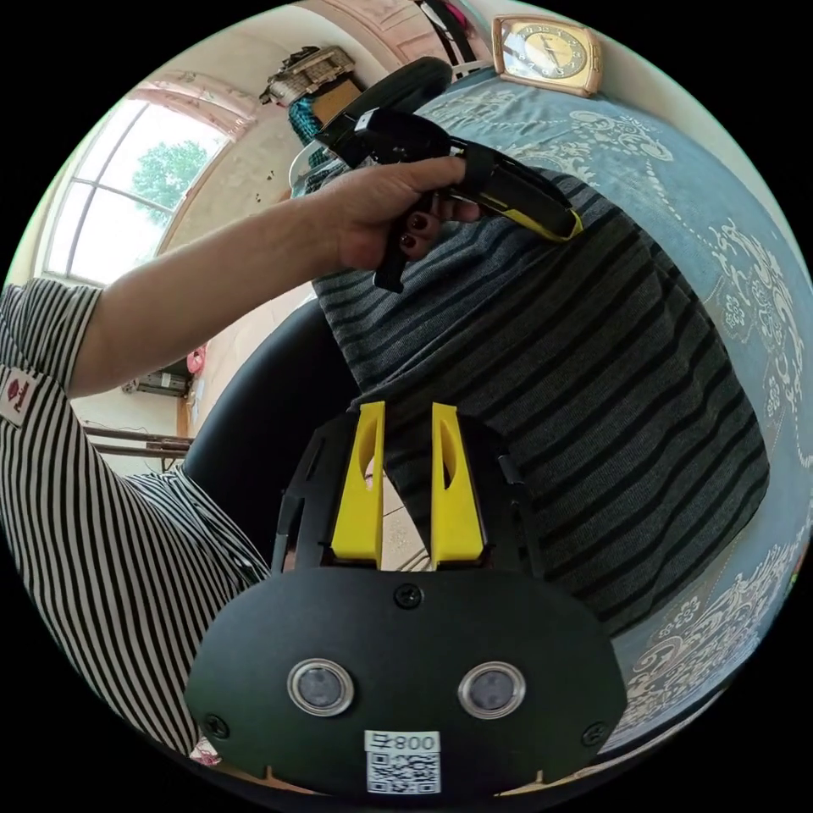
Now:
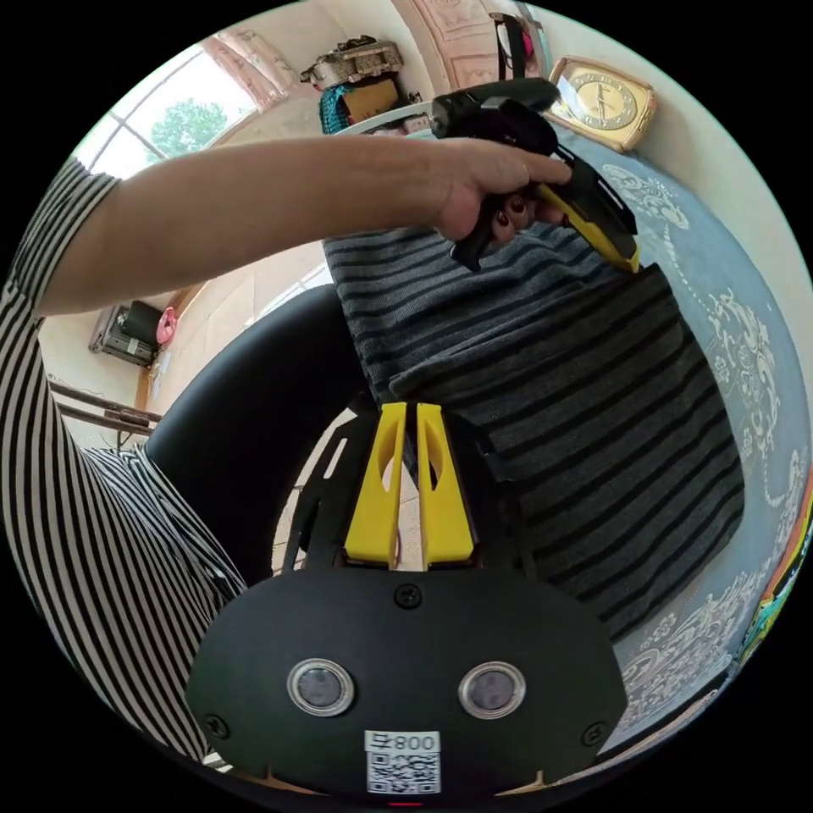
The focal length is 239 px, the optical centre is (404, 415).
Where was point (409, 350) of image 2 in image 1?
[385, 347]
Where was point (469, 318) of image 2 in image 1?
[437, 305]
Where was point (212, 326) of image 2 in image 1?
[239, 347]
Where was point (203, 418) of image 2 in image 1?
[226, 435]
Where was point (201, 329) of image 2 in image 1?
[229, 351]
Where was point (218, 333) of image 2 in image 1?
[245, 352]
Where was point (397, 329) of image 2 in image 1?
[374, 330]
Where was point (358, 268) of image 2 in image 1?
[335, 280]
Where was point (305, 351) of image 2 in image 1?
[300, 365]
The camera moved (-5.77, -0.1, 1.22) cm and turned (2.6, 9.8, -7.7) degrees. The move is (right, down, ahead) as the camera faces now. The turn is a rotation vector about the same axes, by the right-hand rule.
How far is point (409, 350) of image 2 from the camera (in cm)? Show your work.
Match in image 1: (385, 347)
Lens distortion: small
Without the rotation = (385, 347) rotated by (-2.6, -9.8, 7.7) degrees = (352, 352)
Shift in x = 352 - 409 = -57 px
Pixels from centre = 352 - 404 = -52 px
Depth = (focal length · move right - pixels from centre · move ahead) / shift = (239 · (-5.77) - (-52) · 1.22) / (-57) = (-1379.03 - (-63.44)) / (-57) = -1315.59 / (-57) = 23.1 cm
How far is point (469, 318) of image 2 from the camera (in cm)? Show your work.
Match in image 1: (437, 305)
Lens distortion: small
Without the rotation = (437, 305) rotated by (-2.6, -9.8, 7.7) degrees = (409, 322)
Shift in x = 409 - 469 = -60 px
Pixels from centre = 409 - 404 = 5 px
Depth = (focal length · move right - pixels from centre · move ahead) / shift = (239 · (-5.77) - 5 · 1.22) / (-60) = (-1379.03 - 6.1) / (-60) = -1385.13 / (-60) = 23.1 cm
